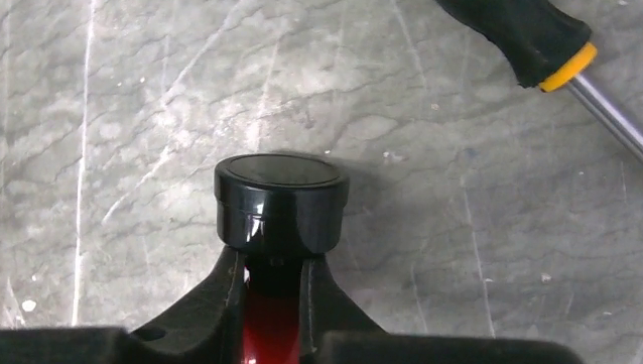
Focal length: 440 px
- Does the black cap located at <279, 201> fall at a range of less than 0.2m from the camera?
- yep
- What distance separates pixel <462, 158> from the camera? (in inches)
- 5.8in
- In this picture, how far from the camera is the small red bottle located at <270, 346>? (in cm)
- 12.5cm
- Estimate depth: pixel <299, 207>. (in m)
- 0.121m
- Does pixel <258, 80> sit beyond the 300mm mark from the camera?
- nope
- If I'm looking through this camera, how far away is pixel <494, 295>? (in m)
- 0.152m
